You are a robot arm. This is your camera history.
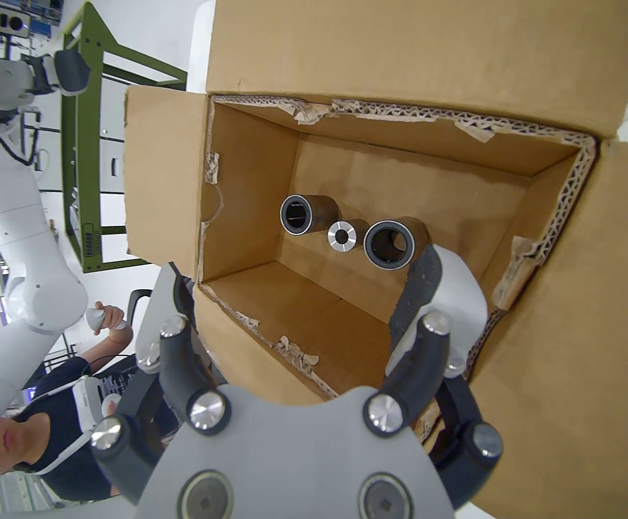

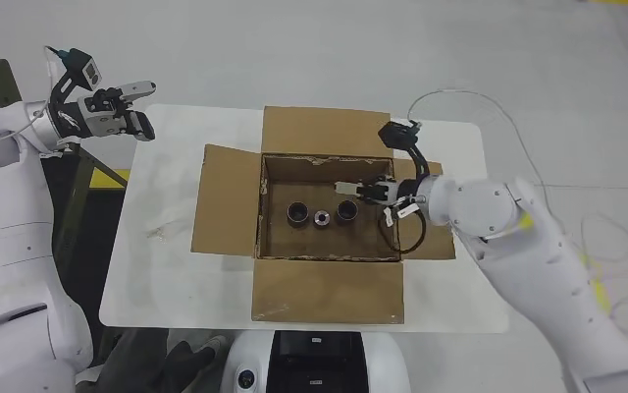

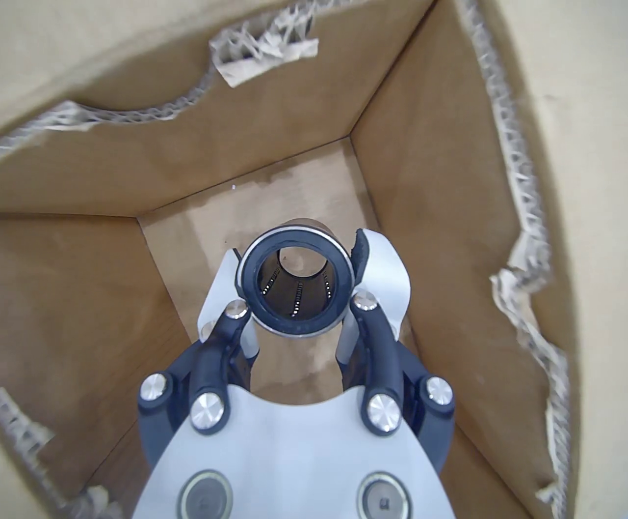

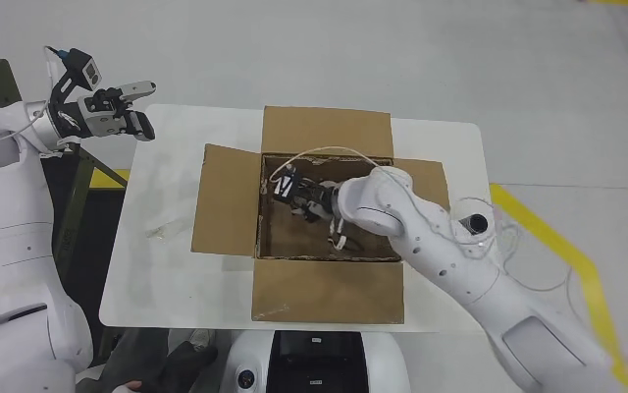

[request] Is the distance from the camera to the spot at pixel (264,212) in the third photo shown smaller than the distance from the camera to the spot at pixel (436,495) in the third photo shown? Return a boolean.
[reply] false
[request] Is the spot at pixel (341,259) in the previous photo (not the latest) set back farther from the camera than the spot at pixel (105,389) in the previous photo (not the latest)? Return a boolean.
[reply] false
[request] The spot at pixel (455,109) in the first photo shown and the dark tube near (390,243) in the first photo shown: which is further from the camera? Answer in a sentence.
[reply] It would be the dark tube near (390,243) in the first photo shown.
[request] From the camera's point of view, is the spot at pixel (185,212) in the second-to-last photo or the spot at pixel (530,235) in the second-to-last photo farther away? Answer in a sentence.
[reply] It would be the spot at pixel (185,212) in the second-to-last photo.
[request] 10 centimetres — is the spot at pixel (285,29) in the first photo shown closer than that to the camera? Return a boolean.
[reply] false
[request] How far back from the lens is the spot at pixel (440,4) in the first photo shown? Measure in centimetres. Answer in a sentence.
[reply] That's 10.5 centimetres.
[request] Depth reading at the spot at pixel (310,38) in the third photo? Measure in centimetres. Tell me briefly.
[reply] About 7.8 centimetres from the camera.
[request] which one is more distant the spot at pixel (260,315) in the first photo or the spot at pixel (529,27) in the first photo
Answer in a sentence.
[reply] My answer is the spot at pixel (260,315) in the first photo.
